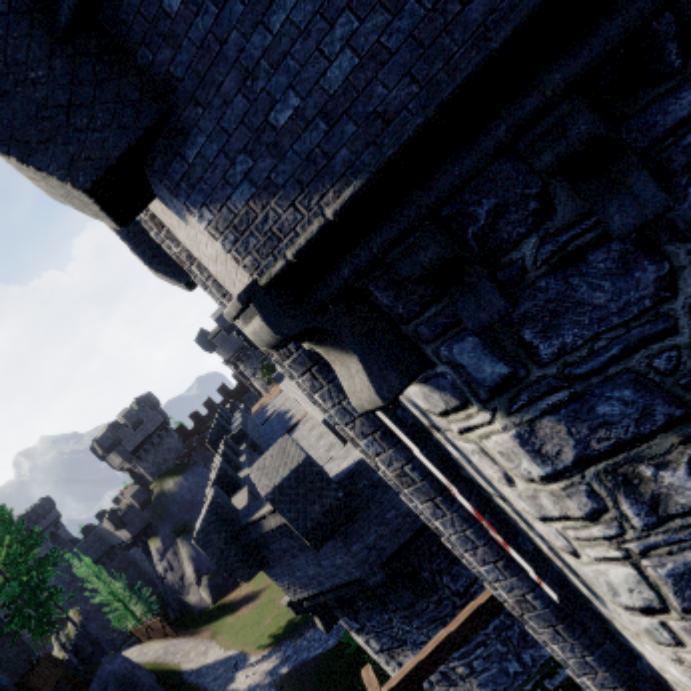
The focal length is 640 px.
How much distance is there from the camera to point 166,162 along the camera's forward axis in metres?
4.55

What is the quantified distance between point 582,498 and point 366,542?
33.8 ft

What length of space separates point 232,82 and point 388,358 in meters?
2.25

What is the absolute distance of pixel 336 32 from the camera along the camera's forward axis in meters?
3.70

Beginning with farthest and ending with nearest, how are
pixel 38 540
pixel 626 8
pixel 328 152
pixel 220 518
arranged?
1. pixel 38 540
2. pixel 220 518
3. pixel 328 152
4. pixel 626 8

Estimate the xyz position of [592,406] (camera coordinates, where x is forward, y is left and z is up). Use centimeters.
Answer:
(479, -167, -44)

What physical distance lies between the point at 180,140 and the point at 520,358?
2851mm

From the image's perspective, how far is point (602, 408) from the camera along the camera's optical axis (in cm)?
476

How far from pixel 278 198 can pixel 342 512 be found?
11052 millimetres

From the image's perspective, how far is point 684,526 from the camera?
498 centimetres

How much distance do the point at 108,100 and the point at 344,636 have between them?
1193 inches

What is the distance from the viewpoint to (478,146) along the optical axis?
3.83 m

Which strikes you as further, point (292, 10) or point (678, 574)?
point (678, 574)

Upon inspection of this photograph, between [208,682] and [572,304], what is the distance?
42963 mm

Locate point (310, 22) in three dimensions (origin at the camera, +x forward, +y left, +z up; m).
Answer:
(3.72, 0.22, 1.81)

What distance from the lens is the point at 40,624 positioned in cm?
3698

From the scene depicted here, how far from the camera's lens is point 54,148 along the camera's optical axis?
4.14 meters

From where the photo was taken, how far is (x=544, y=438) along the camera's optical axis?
16.6 ft

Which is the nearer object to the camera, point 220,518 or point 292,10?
point 292,10

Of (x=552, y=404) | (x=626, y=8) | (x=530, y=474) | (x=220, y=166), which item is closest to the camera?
(x=626, y=8)

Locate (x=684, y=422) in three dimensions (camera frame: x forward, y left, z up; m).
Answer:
(4.59, -2.17, -0.52)

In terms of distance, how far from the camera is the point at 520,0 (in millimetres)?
3322

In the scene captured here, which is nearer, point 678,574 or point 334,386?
point 678,574
